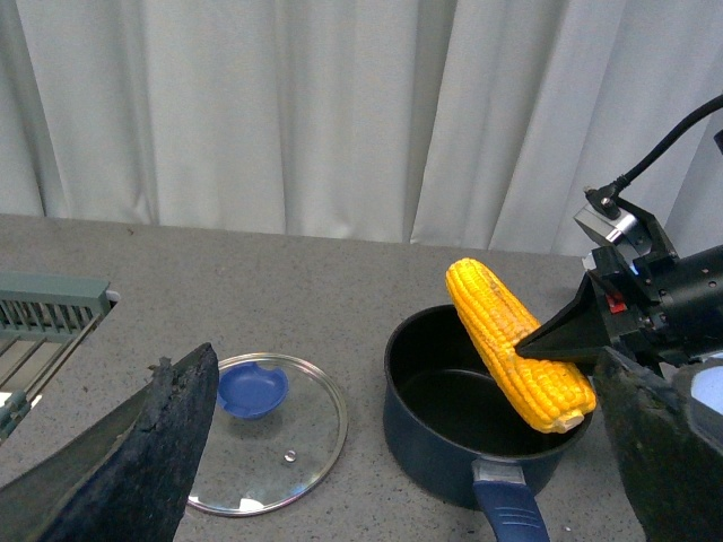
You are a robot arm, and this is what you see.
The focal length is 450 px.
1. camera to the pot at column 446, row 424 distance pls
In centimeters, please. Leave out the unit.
41.8
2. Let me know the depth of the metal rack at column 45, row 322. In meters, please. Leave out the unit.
0.595
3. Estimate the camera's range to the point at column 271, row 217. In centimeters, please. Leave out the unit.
69.6
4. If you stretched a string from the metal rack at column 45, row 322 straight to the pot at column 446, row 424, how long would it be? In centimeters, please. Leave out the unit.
53.5
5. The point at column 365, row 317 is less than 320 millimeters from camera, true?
No
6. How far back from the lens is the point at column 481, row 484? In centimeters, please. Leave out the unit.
29.4
